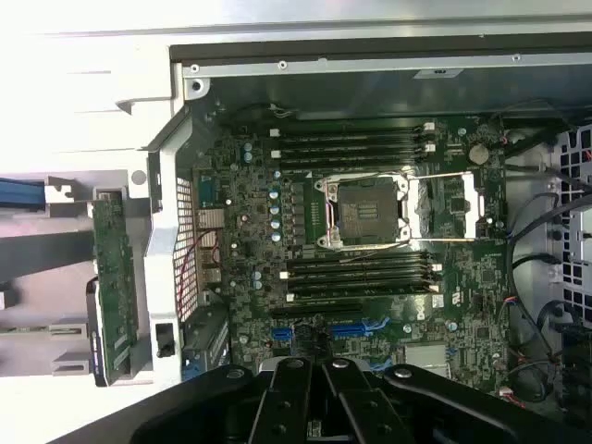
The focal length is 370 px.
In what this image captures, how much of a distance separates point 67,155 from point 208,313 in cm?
22.0

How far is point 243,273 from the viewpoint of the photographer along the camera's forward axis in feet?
1.18

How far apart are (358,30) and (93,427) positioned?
39.8cm

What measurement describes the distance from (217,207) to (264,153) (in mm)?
70

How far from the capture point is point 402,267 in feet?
1.19

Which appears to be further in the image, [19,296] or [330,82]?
[19,296]

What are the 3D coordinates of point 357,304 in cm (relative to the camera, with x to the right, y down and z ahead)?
(6.2, 7.8, 36.1)

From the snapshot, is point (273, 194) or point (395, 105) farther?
point (273, 194)

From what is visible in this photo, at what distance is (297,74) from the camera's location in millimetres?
210

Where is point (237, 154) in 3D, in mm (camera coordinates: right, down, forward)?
(-56, -70, 355)

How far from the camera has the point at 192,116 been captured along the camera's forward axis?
0.737 feet

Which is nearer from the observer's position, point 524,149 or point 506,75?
point 506,75

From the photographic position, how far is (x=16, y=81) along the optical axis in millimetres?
367

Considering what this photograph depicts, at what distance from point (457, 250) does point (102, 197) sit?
1.104 feet

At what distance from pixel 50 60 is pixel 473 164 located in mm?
440

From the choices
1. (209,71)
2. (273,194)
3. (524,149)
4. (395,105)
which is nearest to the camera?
(209,71)

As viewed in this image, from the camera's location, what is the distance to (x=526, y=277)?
38.4 cm

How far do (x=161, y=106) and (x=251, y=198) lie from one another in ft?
0.52

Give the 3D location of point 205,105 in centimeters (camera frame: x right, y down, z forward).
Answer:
(-6.2, -8.3, 25.0)

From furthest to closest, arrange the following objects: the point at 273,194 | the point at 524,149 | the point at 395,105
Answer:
the point at 524,149
the point at 273,194
the point at 395,105

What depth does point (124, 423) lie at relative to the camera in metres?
0.08

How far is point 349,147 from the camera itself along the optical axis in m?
0.36

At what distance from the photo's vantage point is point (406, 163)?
0.36m
